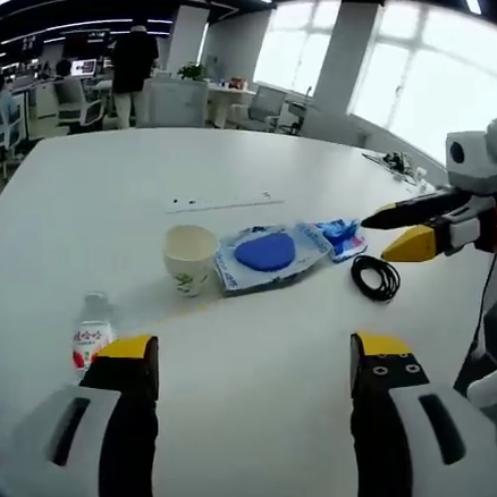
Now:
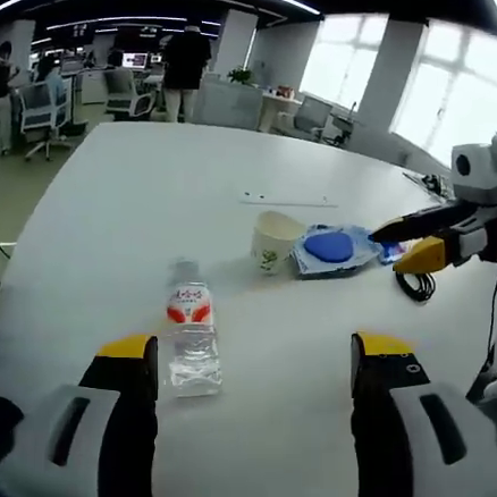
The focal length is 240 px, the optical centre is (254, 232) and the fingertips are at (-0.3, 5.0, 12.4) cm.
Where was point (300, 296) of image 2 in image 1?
[230, 316]
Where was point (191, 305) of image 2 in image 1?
[89, 348]
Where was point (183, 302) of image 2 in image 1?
[82, 344]
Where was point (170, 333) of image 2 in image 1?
[75, 377]
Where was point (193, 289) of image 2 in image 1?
[92, 330]
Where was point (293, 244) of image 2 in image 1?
[212, 260]
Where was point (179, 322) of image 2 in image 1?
[80, 367]
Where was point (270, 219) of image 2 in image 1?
[182, 235]
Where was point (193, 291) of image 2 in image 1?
[92, 331]
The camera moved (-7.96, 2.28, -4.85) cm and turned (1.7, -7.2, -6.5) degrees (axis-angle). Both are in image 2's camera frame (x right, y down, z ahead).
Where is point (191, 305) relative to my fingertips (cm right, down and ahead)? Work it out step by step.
In image 1: (89, 348)
Lens distortion: too large to triangulate
Depth ≈ 23.1 cm
Right of the camera ≈ -6.5 cm
Down from the camera ≈ 7.5 cm
Offset = (right, down, depth) − fingertips = (-6.5, 7.5, 23.1) − (-0.3, 5.0, 12.4) = (-6.2, 2.5, 10.7) cm
Would the fingertips close on that exact spot? no
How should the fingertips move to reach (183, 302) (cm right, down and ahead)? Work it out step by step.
In image 1: (82, 344)
Lens distortion: too large to triangulate
Depth ≈ 23.3 cm
Right of the camera ≈ -7.4 cm
Down from the camera ≈ 7.2 cm
Offset = (right, down, depth) − fingertips = (-7.4, 7.2, 23.3) − (-0.3, 5.0, 12.4) = (-7.1, 2.2, 10.9) cm
Would the fingertips close on that exact spot? no
